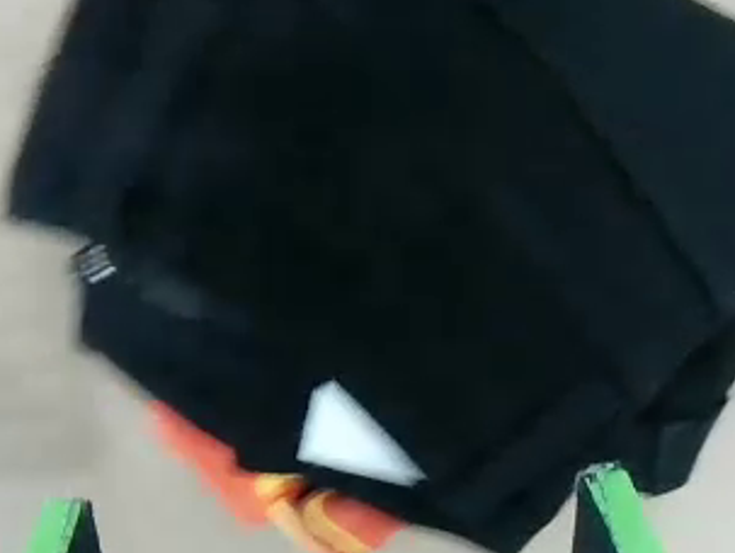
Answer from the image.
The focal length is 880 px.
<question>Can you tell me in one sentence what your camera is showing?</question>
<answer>A blurry view of a dark, black-looking piece of fabric spread on a pale surface, with a white patch near its lower edge, some orange and yellow material poking out beneath it, and two green-tipped gripper fingers at the bottom.</answer>
<question>I need the actual distance from the white label seen at 355,430 to point 83,154, not the on-screen one. [inches] Use a full sentence.</question>
<answer>As the crow flies, the white label seen at 355,430 to point 83,154 is 4.5 inches.</answer>
<question>Is point 588,289 less than 4 inches away from where the picture was taken?</question>
<answer>no</answer>
<question>Who's farther from the camera here, the white label seen at 355,430 or point 258,229? Use a full sentence.</question>
<answer>Comparing how far the white label seen at 355,430 and point 258,229 are from the camera, the farther is the white label seen at 355,430.</answer>
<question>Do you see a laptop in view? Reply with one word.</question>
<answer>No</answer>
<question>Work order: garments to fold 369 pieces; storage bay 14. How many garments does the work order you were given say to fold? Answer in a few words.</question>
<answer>369 pieces</answer>
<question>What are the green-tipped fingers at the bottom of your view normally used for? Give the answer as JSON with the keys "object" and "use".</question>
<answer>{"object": "green-tipped gripper fingers", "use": "grasping and holding objects"}</answer>
